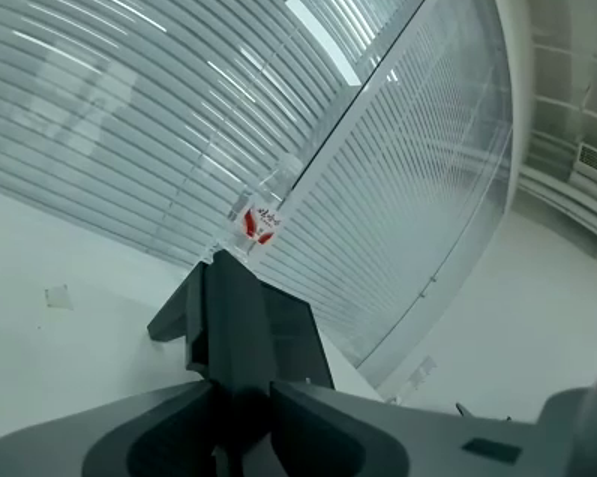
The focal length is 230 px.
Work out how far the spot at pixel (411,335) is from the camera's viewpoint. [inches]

60.4 in.

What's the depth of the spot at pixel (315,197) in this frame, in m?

0.477 m.

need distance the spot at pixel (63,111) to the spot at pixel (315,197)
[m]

0.445 m.

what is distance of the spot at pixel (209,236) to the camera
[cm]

37.4 cm.

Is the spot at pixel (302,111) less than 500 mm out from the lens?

Yes.

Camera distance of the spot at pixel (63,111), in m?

0.174 m.

